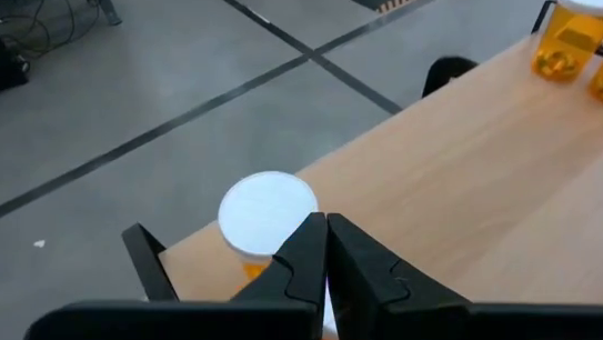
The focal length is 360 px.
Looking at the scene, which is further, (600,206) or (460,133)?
(460,133)

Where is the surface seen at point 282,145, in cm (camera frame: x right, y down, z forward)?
(-8.4, -11.1, 159.9)

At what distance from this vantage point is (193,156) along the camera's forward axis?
1594 mm

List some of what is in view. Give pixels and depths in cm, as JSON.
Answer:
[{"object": "white-capped bottle", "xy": [267, 212], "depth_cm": 15.8}]

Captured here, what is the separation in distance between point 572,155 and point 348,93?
5.214 ft

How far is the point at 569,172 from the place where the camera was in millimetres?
244

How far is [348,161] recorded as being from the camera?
265 millimetres

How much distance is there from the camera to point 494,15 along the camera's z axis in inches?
86.56

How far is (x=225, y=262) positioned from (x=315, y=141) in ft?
4.567

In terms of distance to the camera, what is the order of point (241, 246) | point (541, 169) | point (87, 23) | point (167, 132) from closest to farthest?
point (241, 246)
point (541, 169)
point (167, 132)
point (87, 23)

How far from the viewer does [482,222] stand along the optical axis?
0.224 meters

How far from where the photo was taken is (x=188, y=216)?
1.386m

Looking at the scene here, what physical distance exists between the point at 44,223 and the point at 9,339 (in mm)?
439

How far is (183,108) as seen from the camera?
1.819 m

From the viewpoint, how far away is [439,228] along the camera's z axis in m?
0.224

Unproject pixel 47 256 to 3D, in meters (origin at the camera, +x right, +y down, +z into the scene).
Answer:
(-0.947, 0.320, 1.318)

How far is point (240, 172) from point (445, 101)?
1268 mm

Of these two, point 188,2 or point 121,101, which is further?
point 188,2
